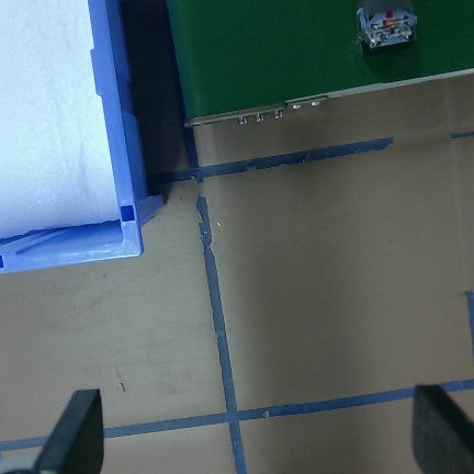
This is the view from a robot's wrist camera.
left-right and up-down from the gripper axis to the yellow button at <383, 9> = Right by 4 inches / up by 7 inches
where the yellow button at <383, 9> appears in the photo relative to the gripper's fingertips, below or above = Above
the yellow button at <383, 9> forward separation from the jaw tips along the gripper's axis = 9 inches
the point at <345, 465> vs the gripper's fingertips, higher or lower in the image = Lower
